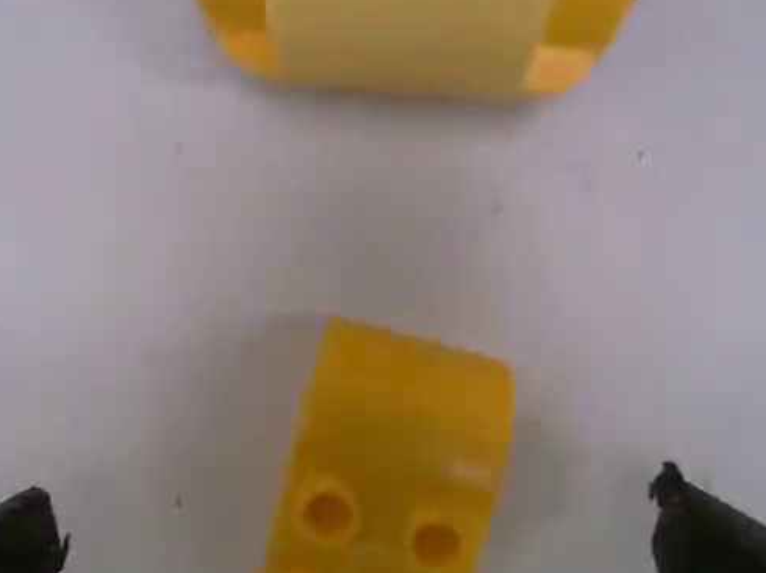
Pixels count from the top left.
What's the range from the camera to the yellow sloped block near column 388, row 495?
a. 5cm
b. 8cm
b.

